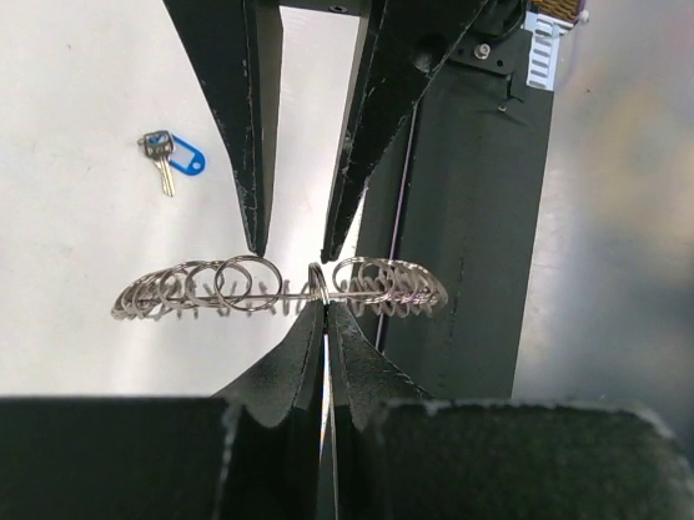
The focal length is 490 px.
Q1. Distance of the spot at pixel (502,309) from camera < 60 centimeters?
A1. yes

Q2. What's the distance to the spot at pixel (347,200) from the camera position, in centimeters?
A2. 14.3 centimeters

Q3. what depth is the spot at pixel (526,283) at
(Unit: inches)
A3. 18.2 inches

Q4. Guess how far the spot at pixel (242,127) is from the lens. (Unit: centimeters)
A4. 12.6 centimeters

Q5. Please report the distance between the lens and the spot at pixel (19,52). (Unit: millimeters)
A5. 368 millimeters

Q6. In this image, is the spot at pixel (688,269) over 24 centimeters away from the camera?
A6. yes

